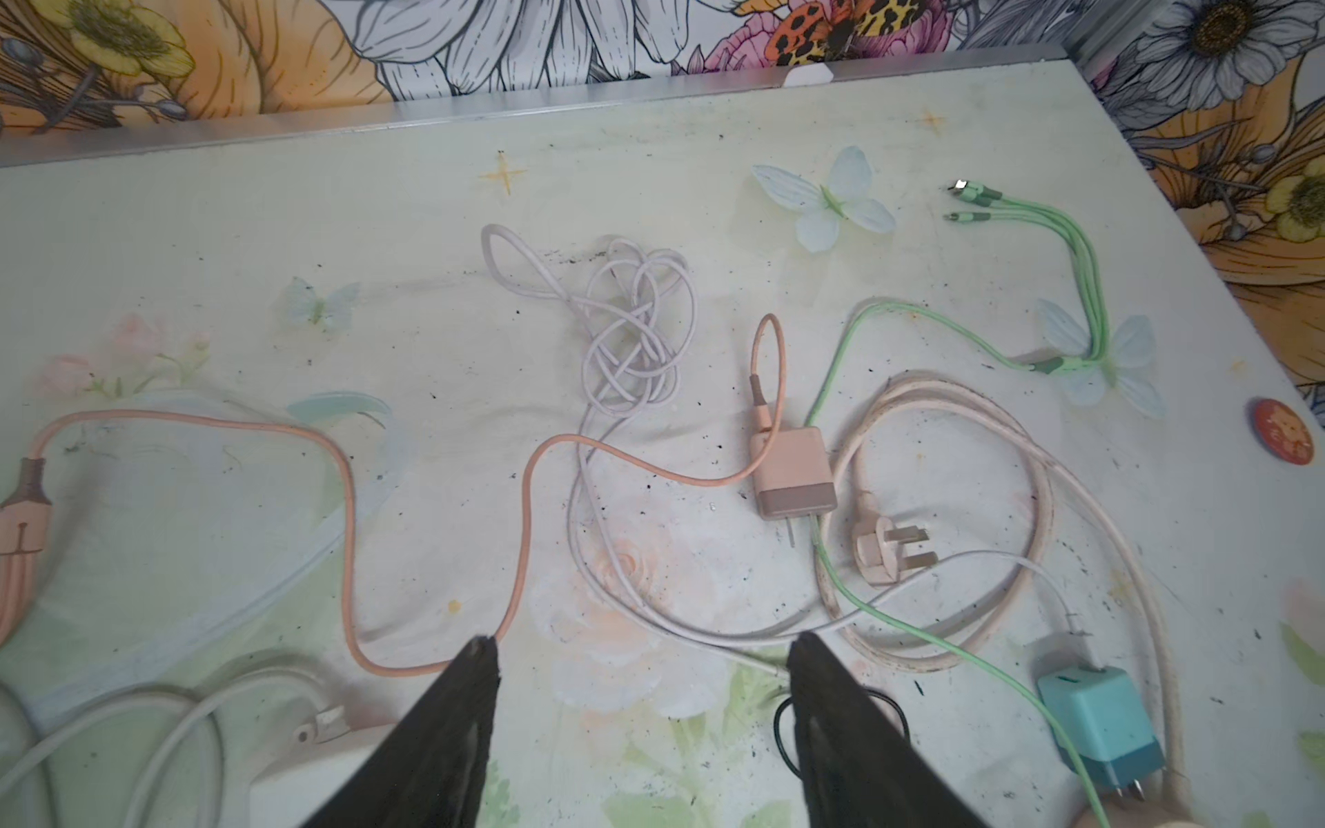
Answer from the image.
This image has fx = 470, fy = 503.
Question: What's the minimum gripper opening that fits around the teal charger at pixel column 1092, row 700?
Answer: I'd say 4.3 cm.

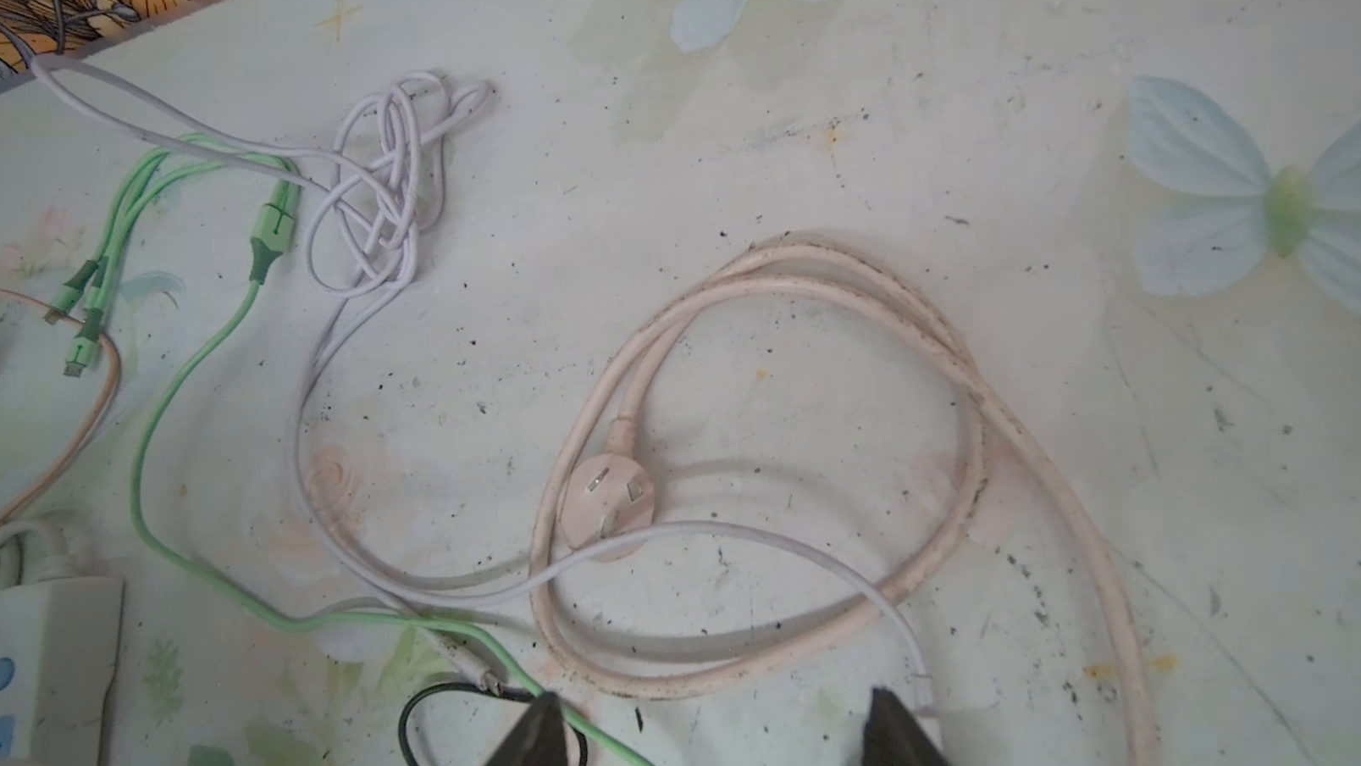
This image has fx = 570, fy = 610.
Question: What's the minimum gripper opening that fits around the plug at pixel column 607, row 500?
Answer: I'd say 3.5 cm.

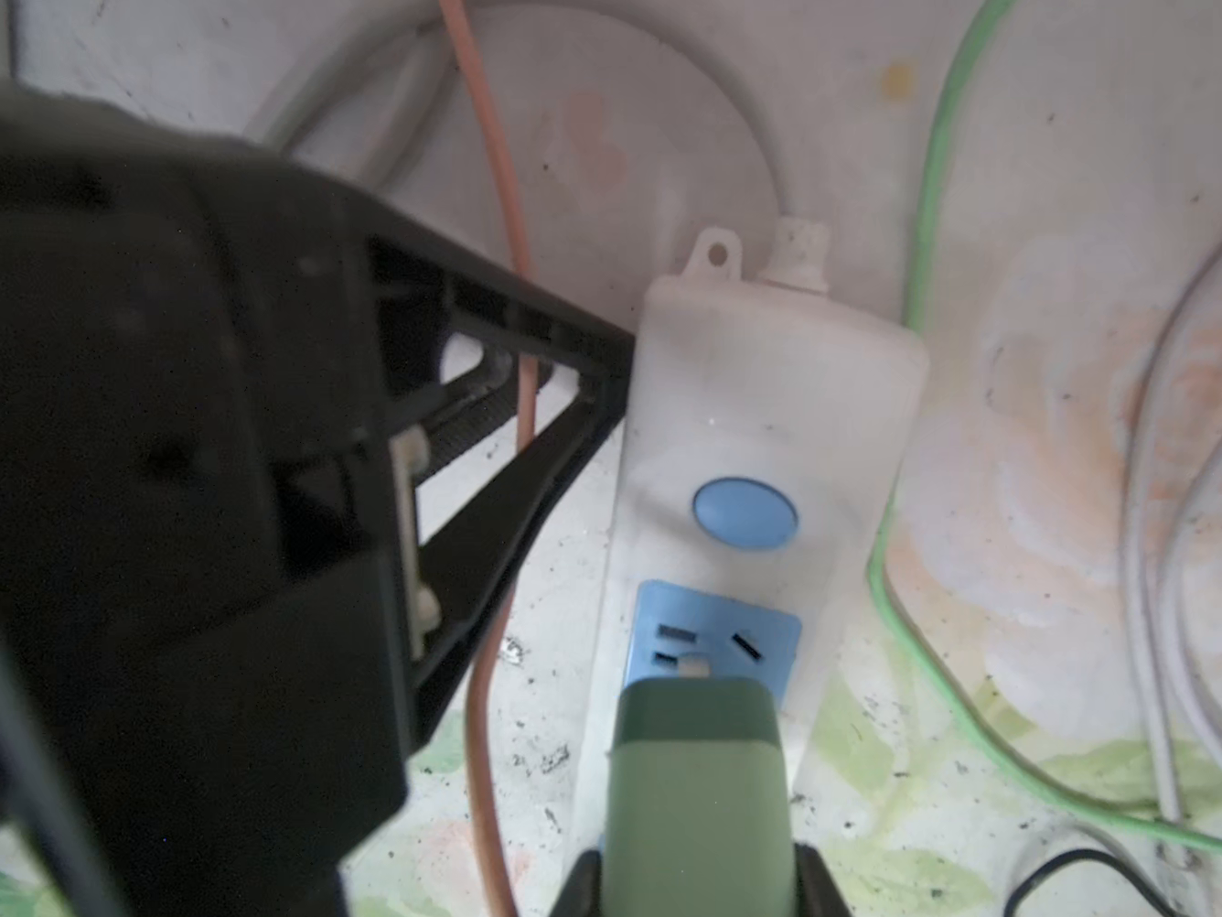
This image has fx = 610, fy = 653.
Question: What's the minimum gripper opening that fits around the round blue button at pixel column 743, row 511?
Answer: I'd say 1.3 cm.

